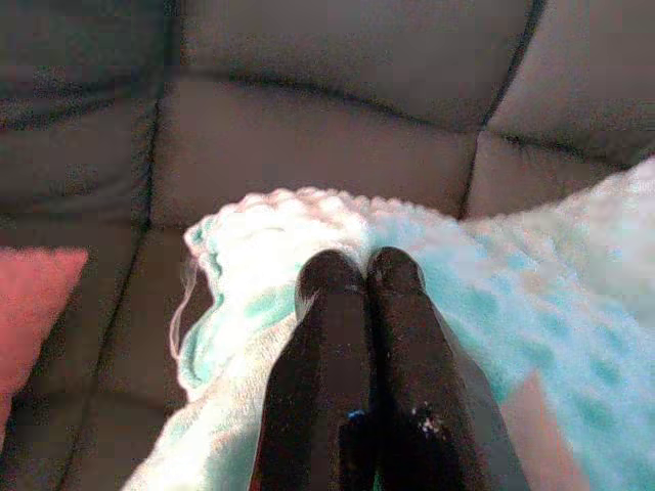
The straight-line distance between the surface at [59, 293] and the surface at [45, 33] is 32.3cm.
The straight-line distance between the surface at [130, 256] and the surface at [346, 149] is 36.0cm.
The straight-line distance between the surface at [150, 391] and the surface at [552, 155] is 78.0cm.
The depth at the surface at [346, 149] is 66.8cm.
In this image, the depth of the surface at [59, 293] is roughly 41.2cm.
The surface at [130, 256] sits 58.4cm from the camera.
